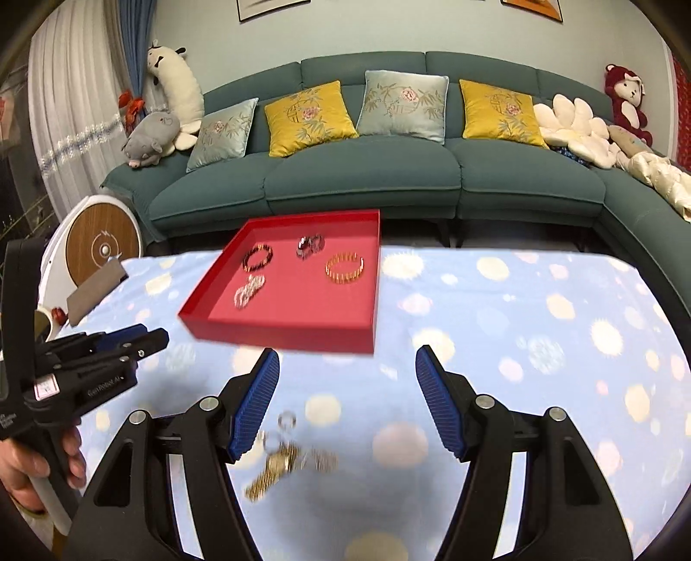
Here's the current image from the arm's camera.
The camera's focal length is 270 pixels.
Query: How far is the red tray @ [281, 334] from the green sofa @ [363, 173] (cm)?
Result: About 72.2 centimeters.
Query: closest to cam between the red tray @ [281, 334] and the green sofa @ [363, 173]?
Result: The red tray is in front.
Query: Depth to the surface at [543, 227], please. Report lengths in cm.
Result: 105.7 centimeters.
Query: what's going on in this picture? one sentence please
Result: a gripper with blue-padded fingers is held over a table with a red tray and some jewelry on it, with a long green sofa and cushions behind, and another gripper is held by a hand on the left.
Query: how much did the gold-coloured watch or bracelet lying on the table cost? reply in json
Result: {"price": null, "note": "can't tell the price from a photo"}
Query: Estimate how far from the lens the surface at [368, 88] is. Report lengths in cm.
Result: Looks like 107.7 centimeters.
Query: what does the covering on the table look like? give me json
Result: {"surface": "tablecloth", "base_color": "light blue", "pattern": "pale dots, mostly cream and white"}
